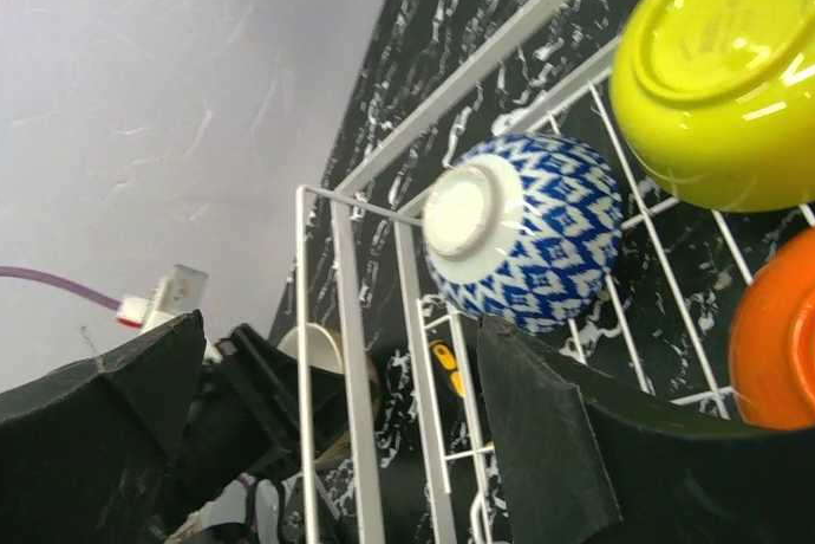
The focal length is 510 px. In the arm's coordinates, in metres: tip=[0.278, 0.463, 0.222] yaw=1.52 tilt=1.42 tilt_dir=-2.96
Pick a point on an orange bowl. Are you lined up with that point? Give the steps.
Orange bowl: pixel (795, 355)
Going straight down, the gripper lands at: (676, 390)
Error right in the image: about 0.077 m
Error up in the image: about -0.011 m (measured parallel to the ground, though from here the point appears above the landing spot)
Image right, in the arm's axes = (cos(yaw), sin(yaw)) = (cos(1.52), sin(1.52)) = (0.051, 0.999)
Image up, in the arm's axes = (-sin(yaw), cos(yaw)) = (-0.999, 0.051)
Move = error right * image right + error up * image up = 0.077 * (0.051, 0.999) + (-0.011) * (-0.999, 0.051) = (0.015, 0.076) m
New position = tip + move = (0.278, 0.463) + (0.015, 0.076) = (0.293, 0.539) m
Distance to move = sqrt(0.015^2 + 0.076^2) = 0.077 m
Lined up (within 0.02 m)? 0.077 >= 0.02, so no
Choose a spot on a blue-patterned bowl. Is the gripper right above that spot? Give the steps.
Blue-patterned bowl: pixel (523, 206)
Going straight down, the gripper lands at: (676, 390)
Error right in the image: about -0.007 m
Error up in the image: about 0.080 m
Image right, in the arm's axes = (cos(yaw), sin(yaw)) = (cos(1.52), sin(1.52)) = (0.051, 0.999)
Image up, in the arm's axes = (-sin(yaw), cos(yaw)) = (-0.999, 0.051)
Move = error right * image right + error up * image up = -0.007 * (0.051, 0.999) + 0.080 * (-0.999, 0.051) = (-0.080, -0.003) m
New position = tip + move = (0.278, 0.463) + (-0.080, -0.003) = (0.198, 0.460) m
Distance to move = sqrt((-0.080)^2 + (-0.003)^2) = 0.080 m
Lined up (within 0.02 m)? 0.080 >= 0.02, so no
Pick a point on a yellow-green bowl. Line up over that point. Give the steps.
Yellow-green bowl: pixel (736, 82)
Going straight down, the gripper lands at: (676, 390)
Error right in the image: about 0.087 m
Error up in the image: about 0.080 m
Image right, in the arm's axes = (cos(yaw), sin(yaw)) = (cos(1.52), sin(1.52)) = (0.051, 0.999)
Image up, in the arm's axes = (-sin(yaw), cos(yaw)) = (-0.999, 0.051)
Move = error right * image right + error up * image up = 0.087 * (0.051, 0.999) + 0.080 * (-0.999, 0.051) = (-0.075, 0.091) m
New position = tip + move = (0.278, 0.463) + (-0.075, 0.091) = (0.203, 0.554) m
Distance to move = sqrt((-0.075)^2 + 0.091^2) = 0.118 m
Lined up before the move (within 0.02 m)? 0.118 >= 0.02, so no
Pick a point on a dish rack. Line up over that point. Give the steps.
Dish rack: pixel (576, 88)
Going straight down, the gripper lands at: (676, 390)
Error right in the image: about 0.012 m (measured parallel to the ground, though from here the point appears left of the landing spot)
Error up in the image: about 0.158 m
Image right, in the arm's axes = (cos(yaw), sin(yaw)) = (cos(1.52), sin(1.52)) = (0.051, 0.999)
Image up, in the arm's axes = (-sin(yaw), cos(yaw)) = (-0.999, 0.051)
Move = error right * image right + error up * image up = 0.012 * (0.051, 0.999) + 0.158 * (-0.999, 0.051) = (-0.157, 0.020) m
New position = tip + move = (0.278, 0.463) + (-0.157, 0.020) = (0.121, 0.483) m
Distance to move = sqrt((-0.157)^2 + 0.020^2) = 0.158 m
Lined up before the move (within 0.02 m)? 0.158 >= 0.02, so no
